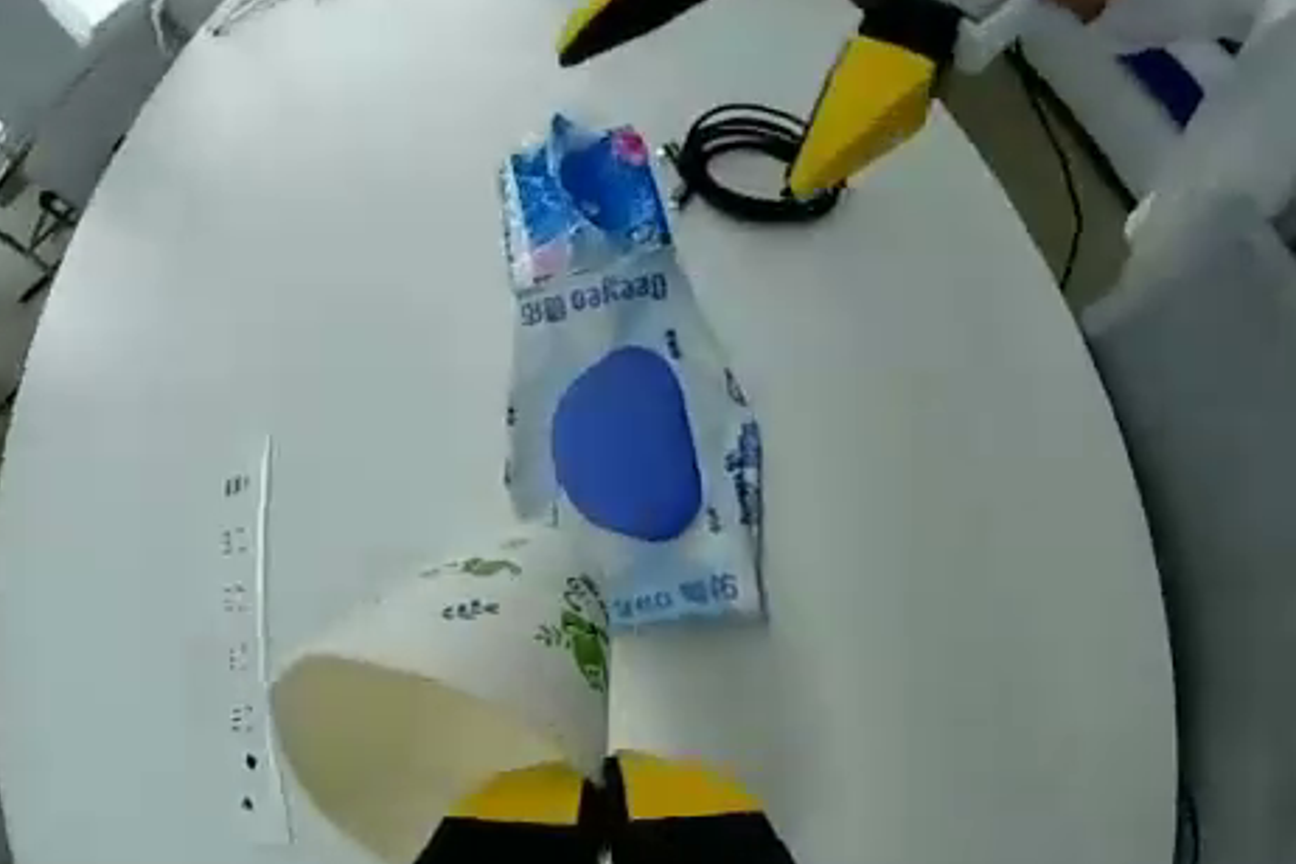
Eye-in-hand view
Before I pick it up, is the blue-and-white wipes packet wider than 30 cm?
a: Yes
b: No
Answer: b
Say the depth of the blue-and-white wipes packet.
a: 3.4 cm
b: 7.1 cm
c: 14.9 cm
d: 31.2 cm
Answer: d
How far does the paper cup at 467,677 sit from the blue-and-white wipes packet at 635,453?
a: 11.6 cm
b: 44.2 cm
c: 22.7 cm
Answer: c
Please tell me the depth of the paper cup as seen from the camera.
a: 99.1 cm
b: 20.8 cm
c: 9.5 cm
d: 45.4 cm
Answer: c
